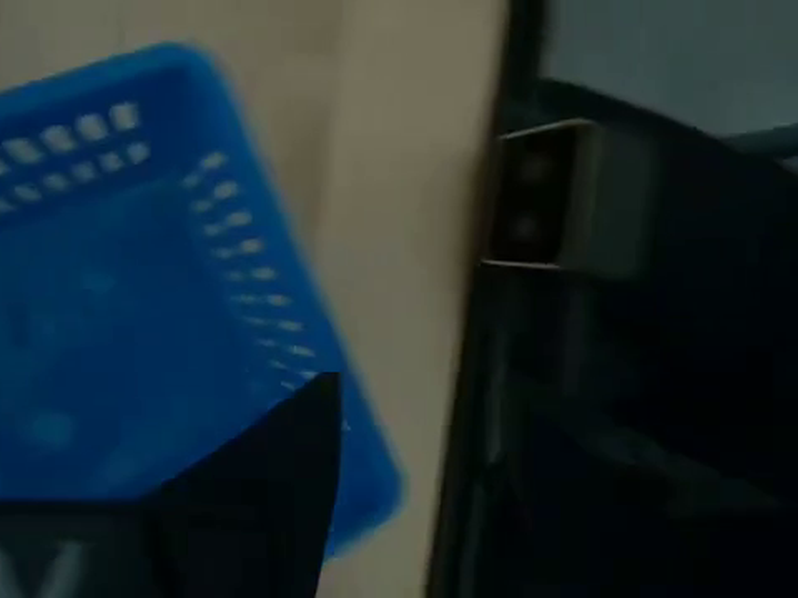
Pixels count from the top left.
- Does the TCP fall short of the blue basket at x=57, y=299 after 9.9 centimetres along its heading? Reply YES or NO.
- NO.
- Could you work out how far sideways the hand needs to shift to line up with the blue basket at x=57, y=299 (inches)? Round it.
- Looks like 4 inches to the left.
